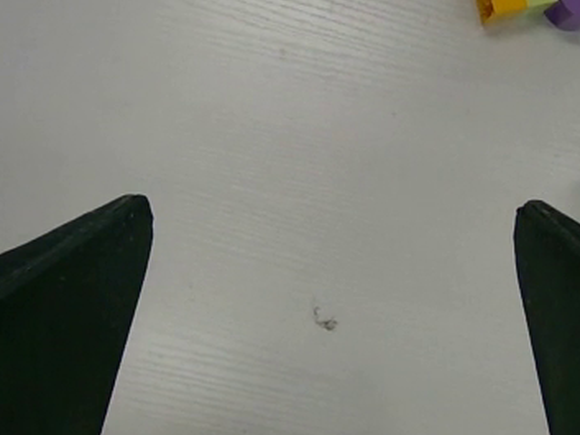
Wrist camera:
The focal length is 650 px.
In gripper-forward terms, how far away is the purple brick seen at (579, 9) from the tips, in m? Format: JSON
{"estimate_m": 0.207}
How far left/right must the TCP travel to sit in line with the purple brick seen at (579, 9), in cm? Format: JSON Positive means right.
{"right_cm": 13.4}
